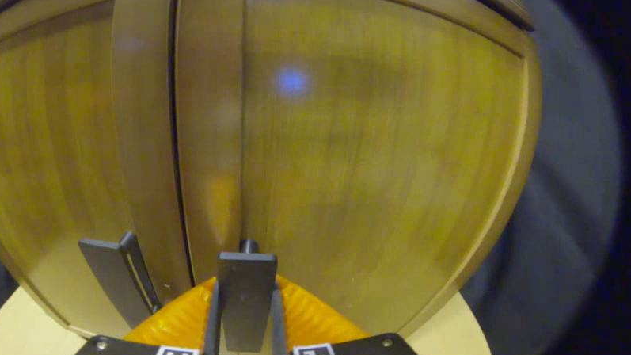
What's the depth to the spot at pixel x=37, y=149? 9.5 cm
What's the depth to the spot at pixel x=386, y=103? 14.1 cm
What's the depth to the spot at pixel x=273, y=292? 12.3 cm
